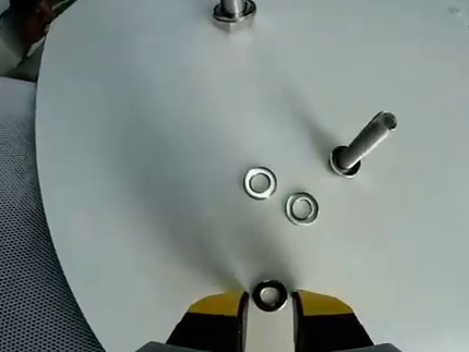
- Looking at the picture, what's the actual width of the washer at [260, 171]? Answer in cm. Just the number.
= 1.8
